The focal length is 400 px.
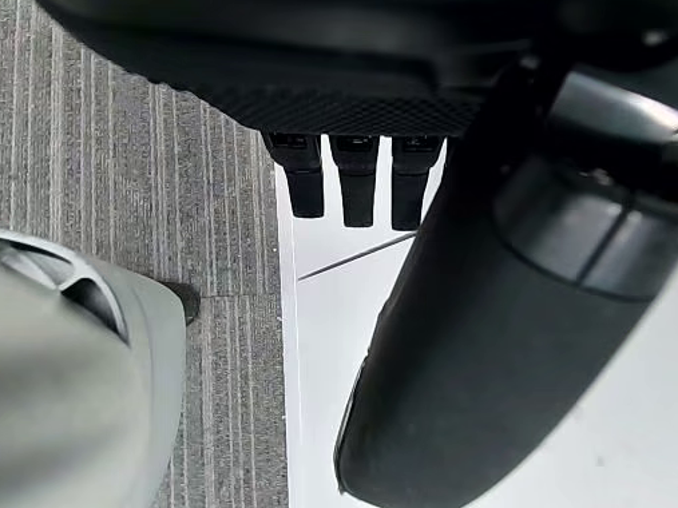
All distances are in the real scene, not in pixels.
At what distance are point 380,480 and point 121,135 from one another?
2.077 ft

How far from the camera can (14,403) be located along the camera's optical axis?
0.106m

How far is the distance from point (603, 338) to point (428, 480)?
4.2 centimetres

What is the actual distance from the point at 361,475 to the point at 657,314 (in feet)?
0.333

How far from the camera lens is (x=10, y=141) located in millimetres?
549

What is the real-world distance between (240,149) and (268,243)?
0.154 m

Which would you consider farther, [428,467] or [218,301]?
[218,301]

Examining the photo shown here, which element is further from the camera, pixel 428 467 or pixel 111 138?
pixel 111 138

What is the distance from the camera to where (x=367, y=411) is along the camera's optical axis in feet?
0.219

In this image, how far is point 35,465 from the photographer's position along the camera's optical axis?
140 millimetres

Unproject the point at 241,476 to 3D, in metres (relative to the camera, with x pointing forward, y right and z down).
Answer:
(0.583, -0.135, 0.313)

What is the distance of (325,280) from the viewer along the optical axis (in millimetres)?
457

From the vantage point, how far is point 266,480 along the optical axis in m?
0.594

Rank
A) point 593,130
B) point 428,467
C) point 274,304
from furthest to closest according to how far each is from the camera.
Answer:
point 274,304 → point 428,467 → point 593,130

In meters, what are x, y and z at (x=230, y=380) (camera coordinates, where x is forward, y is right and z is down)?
(0.593, -0.152, 0.181)

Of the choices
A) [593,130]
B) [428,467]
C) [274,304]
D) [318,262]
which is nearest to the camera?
[593,130]

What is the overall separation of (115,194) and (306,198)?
51.5 cm

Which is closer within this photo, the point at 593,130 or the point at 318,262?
the point at 593,130

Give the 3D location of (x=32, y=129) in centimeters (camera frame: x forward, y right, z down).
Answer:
(55.8, -39.1, -16.1)

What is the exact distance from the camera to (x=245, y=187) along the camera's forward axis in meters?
0.637

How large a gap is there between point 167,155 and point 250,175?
0.379 feet

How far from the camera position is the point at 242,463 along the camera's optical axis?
23.06 inches

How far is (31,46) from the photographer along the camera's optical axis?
0.568 m
